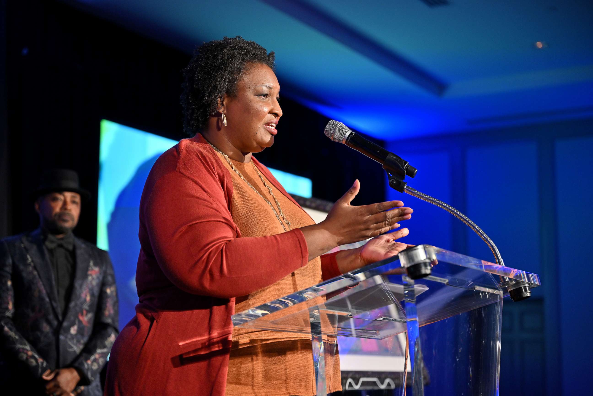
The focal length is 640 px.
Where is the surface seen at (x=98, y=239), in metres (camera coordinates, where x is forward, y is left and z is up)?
(4.27, 1.32, -0.27)

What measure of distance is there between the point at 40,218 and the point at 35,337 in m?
0.75

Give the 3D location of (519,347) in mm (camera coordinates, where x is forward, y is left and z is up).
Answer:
(7516, -2625, -1758)

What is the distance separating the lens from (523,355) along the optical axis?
747 centimetres

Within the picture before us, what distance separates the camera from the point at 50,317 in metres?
3.29

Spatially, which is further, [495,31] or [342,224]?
[495,31]

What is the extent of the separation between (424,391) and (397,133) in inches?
295

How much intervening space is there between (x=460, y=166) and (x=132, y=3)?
5.09 m

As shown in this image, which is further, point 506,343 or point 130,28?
point 506,343

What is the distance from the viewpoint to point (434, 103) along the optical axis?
726 centimetres

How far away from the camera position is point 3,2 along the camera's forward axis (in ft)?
13.0

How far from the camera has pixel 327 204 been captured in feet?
13.4

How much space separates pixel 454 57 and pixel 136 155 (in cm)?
334

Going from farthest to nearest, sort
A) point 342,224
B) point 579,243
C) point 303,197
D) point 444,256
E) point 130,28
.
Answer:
point 579,243, point 130,28, point 303,197, point 342,224, point 444,256

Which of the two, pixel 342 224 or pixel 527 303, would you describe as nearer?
pixel 342 224

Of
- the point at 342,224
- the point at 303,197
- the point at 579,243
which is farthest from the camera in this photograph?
the point at 579,243

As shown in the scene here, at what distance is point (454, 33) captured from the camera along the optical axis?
5668mm

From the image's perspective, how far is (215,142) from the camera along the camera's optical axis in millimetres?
1643

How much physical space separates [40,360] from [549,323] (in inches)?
238

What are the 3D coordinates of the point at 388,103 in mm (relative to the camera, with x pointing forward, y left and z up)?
(7195, -1032, 1060)

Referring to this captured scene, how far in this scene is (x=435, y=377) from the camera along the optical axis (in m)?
1.16

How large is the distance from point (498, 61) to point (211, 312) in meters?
5.71

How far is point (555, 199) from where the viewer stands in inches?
299
